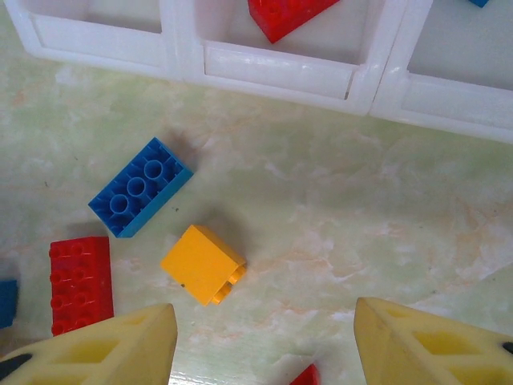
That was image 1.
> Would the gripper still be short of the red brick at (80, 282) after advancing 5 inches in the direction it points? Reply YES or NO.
NO.
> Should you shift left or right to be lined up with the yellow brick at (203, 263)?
That's left.
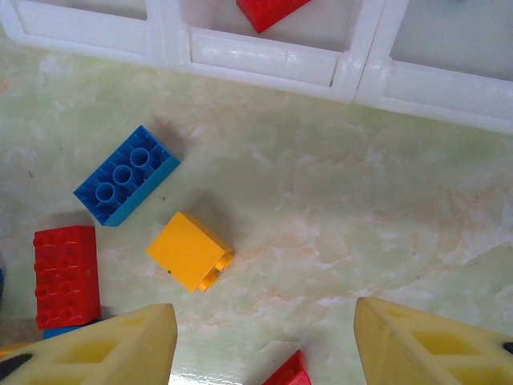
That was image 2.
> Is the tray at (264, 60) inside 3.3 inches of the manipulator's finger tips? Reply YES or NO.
NO.
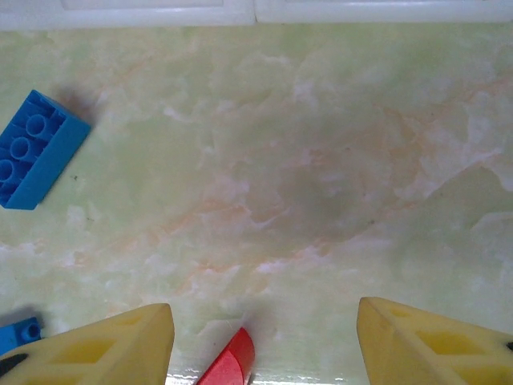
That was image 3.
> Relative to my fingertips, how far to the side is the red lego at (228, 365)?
Probably 0.6 inches left.
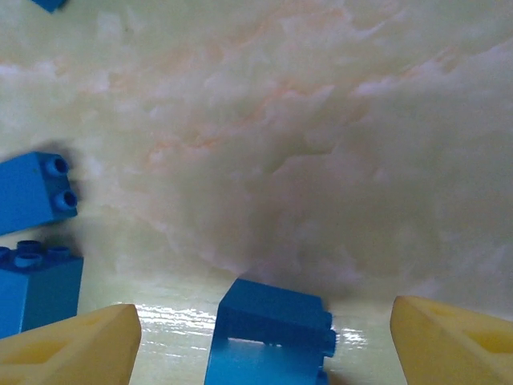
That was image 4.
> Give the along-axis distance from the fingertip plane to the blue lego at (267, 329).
Approx. 0.3 inches.
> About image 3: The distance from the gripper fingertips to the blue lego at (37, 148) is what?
I estimate 6.7 inches.
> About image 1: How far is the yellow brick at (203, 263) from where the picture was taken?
7.3 inches, roughly.
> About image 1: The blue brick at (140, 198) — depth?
Roughly 8.2 inches.
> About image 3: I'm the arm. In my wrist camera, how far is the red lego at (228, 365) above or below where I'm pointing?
A correction of 2.2 inches down.
